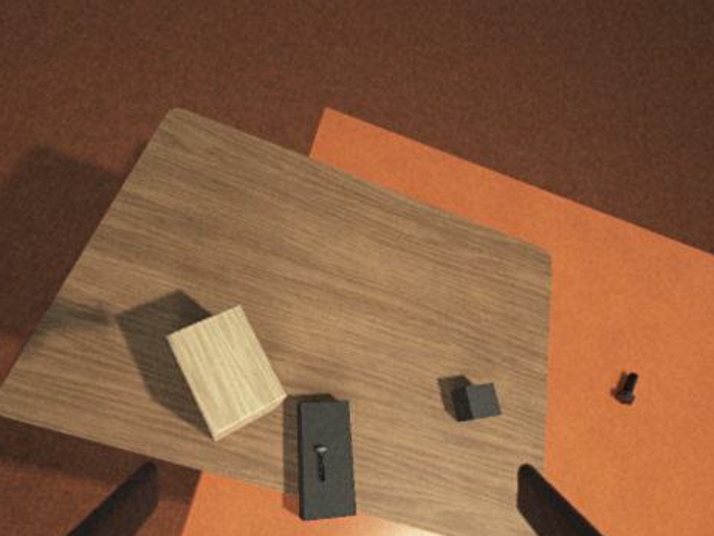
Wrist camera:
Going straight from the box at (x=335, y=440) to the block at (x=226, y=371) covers 11.7 cm.
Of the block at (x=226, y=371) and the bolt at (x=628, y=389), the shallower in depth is the block.
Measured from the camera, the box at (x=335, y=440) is 33.4 cm away.
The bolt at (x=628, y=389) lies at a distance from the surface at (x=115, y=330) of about 51.7 cm.
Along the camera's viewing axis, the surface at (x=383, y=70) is 181.7 cm out.
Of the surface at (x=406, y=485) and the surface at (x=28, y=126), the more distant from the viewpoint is the surface at (x=28, y=126).
